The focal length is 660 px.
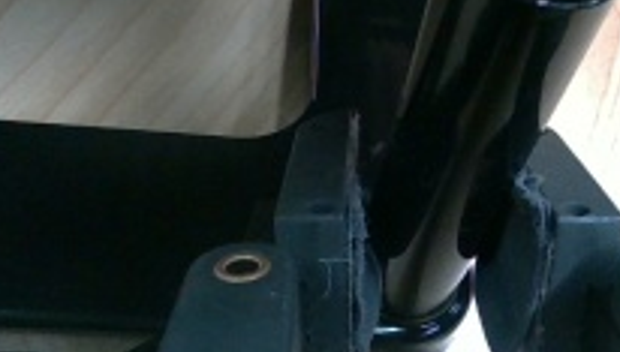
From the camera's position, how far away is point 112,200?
0.110 metres

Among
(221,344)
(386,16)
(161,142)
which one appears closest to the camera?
(221,344)

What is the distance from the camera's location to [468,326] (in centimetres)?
11.0

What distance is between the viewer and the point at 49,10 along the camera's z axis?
0.514 ft

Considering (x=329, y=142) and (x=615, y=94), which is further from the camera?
(x=615, y=94)

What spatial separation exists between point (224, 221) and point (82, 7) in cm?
7.9

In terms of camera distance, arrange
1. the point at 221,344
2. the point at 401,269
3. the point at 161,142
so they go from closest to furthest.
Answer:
the point at 221,344
the point at 401,269
the point at 161,142

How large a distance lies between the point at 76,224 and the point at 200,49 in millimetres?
61

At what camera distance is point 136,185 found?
0.366 feet

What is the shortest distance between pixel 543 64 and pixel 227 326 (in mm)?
42

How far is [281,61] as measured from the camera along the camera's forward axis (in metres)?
0.153

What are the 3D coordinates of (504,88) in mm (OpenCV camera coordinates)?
(21, -9, 69)

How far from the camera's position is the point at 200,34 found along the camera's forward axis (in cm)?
15.6

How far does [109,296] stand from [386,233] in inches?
1.65

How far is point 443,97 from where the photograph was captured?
0.074 m

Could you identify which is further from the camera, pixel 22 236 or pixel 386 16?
pixel 386 16

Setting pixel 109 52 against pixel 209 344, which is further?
pixel 109 52

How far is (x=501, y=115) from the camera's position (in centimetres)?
7.2

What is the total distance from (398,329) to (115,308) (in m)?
0.043

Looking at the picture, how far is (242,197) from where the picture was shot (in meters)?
0.109

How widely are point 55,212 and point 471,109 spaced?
0.069m

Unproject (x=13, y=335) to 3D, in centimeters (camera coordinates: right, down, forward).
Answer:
(-4.2, 2.3, 9.9)

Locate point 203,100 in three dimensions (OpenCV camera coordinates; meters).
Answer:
(-0.023, -0.016, 0.145)
